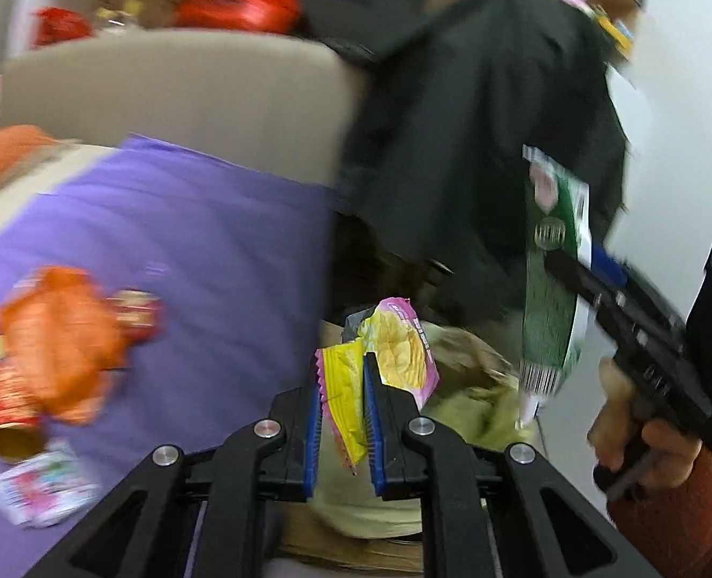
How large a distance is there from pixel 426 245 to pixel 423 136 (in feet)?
0.709

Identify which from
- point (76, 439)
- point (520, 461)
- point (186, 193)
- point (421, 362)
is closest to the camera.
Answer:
point (520, 461)

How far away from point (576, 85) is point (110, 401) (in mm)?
800

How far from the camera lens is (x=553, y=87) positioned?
416mm

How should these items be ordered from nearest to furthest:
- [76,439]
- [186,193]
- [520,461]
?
[520,461] < [76,439] < [186,193]

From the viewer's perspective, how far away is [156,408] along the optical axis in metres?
0.250

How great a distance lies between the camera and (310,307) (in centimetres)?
42.8

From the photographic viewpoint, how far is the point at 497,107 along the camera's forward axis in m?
0.494

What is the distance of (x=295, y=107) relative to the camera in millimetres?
661

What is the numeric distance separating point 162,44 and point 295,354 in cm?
82.5

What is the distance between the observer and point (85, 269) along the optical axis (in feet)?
1.102

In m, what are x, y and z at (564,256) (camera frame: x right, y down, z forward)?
(0.127, -0.019, 0.169)

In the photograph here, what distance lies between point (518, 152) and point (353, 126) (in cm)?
35.1

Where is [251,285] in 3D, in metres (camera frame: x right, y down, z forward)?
(-0.135, -0.005, 0.411)

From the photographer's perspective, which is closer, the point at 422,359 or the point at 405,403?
the point at 405,403

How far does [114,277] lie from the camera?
1.136 ft

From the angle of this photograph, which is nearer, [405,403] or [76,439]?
[405,403]

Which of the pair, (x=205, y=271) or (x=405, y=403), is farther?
(x=205, y=271)

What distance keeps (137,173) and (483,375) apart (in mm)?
742

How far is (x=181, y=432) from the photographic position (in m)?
0.243

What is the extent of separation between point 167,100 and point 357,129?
0.498 m

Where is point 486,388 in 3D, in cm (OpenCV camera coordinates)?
(16.2, 12.2, 36.7)

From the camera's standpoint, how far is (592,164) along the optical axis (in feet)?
1.504
